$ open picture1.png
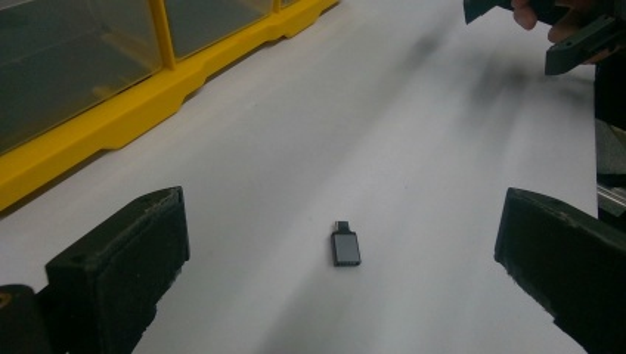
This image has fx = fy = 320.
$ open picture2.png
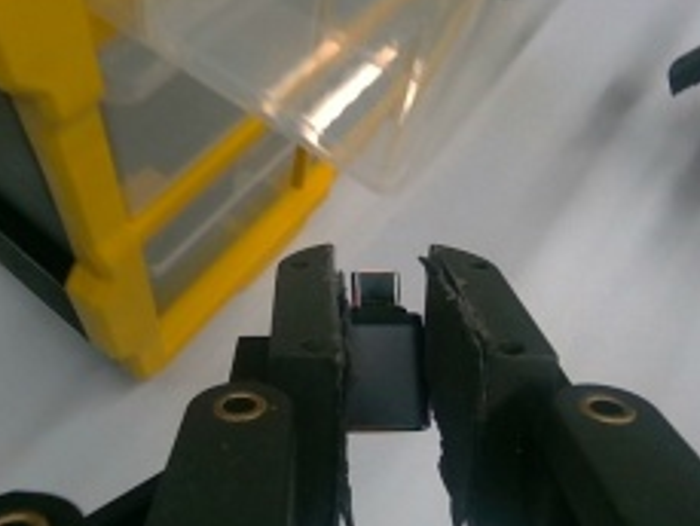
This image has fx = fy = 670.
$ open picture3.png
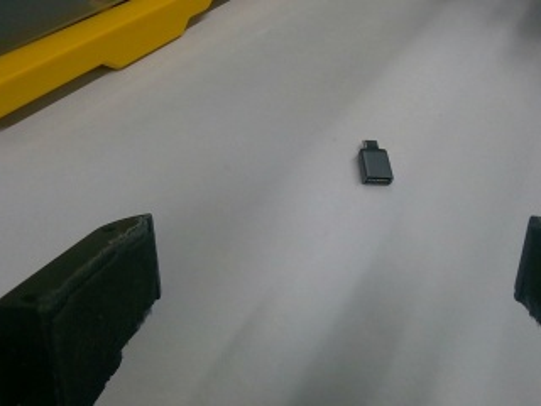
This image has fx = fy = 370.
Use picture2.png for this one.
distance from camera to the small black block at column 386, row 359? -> 9.4cm
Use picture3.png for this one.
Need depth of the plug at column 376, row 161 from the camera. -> 18.1cm
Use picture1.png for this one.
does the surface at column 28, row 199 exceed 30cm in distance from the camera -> No
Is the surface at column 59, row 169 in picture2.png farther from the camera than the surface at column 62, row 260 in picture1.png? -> Yes
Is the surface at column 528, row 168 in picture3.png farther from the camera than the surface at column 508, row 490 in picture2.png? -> Yes
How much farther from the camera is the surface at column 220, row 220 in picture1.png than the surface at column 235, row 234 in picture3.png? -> 2.4cm
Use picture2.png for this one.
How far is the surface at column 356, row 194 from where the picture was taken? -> 41.6cm
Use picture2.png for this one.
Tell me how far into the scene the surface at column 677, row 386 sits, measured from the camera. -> 37.8cm
